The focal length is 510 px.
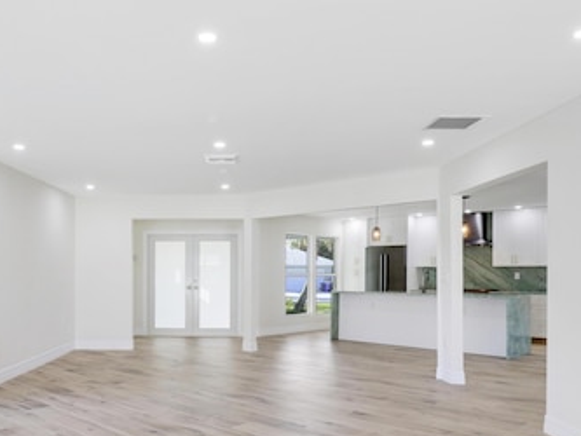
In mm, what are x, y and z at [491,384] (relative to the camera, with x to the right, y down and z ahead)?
(2219, 1904, 5966)

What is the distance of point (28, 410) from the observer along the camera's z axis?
13.6ft

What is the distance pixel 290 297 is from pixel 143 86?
25.7 feet

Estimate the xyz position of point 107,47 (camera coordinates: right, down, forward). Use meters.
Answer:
(-1.03, -0.94, 2.81)

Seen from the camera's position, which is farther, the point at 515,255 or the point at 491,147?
the point at 515,255

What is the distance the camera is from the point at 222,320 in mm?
9855

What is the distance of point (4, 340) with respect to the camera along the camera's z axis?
5.29 meters

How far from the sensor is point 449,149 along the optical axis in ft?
18.0

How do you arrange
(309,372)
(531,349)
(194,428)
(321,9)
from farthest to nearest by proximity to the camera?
(531,349), (309,372), (194,428), (321,9)

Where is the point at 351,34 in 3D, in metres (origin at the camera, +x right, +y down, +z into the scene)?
(0.29, -0.95, 2.85)

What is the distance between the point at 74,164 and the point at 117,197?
246cm

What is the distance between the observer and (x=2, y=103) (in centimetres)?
358

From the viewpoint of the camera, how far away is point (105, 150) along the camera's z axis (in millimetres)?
5088

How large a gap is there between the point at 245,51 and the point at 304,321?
8.46 meters

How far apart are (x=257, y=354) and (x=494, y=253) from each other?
497 cm

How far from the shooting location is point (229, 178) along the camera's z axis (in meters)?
6.83

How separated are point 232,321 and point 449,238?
5147mm

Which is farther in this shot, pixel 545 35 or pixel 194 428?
pixel 194 428

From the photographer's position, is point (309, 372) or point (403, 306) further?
point (403, 306)

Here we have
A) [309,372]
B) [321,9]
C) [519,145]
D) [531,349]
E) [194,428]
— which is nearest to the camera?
[321,9]

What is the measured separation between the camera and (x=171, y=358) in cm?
719

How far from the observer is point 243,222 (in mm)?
9179

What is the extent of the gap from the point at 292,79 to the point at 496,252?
25.2 feet
